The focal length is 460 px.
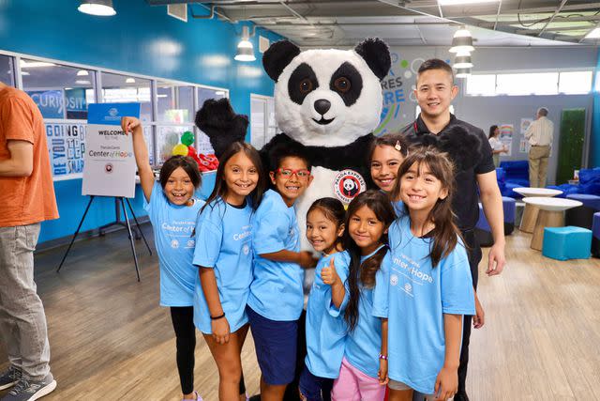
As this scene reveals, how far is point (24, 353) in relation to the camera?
2066mm

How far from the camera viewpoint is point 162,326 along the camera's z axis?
9.73ft

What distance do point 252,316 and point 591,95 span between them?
11178 mm

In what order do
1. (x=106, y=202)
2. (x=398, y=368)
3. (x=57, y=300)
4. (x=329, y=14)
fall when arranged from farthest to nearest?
(x=329, y=14) > (x=106, y=202) > (x=57, y=300) > (x=398, y=368)

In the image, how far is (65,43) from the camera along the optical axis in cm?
477

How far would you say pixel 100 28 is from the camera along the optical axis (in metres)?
5.20

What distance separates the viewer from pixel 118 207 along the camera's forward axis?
5.24 meters

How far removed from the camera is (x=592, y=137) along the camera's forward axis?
33.1 ft

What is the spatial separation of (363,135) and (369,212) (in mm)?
462

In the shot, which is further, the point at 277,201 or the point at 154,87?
the point at 154,87

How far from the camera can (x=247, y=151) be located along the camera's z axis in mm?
1504

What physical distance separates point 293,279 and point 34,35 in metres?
4.24

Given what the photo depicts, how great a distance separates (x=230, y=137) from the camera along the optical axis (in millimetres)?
1796

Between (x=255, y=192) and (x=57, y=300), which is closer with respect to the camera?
(x=255, y=192)

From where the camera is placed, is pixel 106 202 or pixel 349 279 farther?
pixel 106 202

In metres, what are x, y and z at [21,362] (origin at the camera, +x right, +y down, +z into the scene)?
(-1.29, 0.74, 2.14)

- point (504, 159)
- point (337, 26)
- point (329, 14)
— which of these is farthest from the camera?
point (504, 159)

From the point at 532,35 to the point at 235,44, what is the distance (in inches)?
209

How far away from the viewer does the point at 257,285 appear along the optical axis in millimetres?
1535

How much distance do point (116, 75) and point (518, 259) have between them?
501cm

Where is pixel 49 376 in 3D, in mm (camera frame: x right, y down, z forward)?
(-1192, 833, 2201)

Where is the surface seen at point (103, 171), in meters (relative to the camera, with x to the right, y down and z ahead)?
(-1.82, -0.27, 4.29)

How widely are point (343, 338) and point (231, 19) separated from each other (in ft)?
24.8
